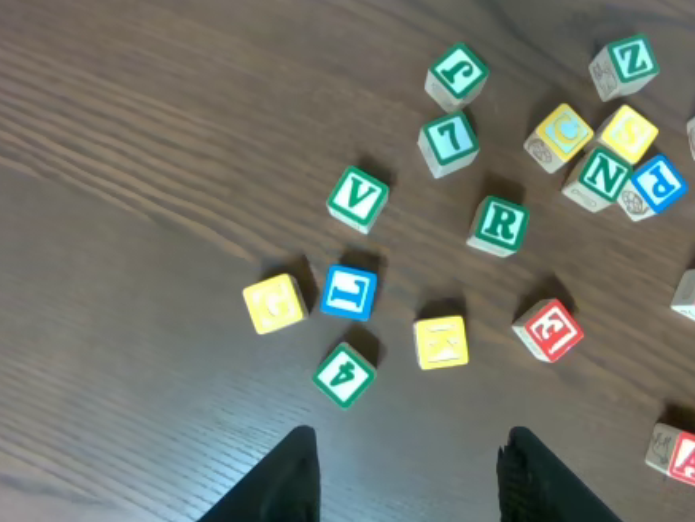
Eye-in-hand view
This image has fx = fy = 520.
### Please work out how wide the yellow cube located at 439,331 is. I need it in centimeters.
About 3.0 centimeters

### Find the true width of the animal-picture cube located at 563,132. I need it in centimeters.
About 4.0 centimeters

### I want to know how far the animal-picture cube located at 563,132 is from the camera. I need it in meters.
About 0.340 meters

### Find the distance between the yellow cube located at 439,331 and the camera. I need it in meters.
About 0.324 meters

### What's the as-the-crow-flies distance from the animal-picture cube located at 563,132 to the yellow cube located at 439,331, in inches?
About 6.1 inches

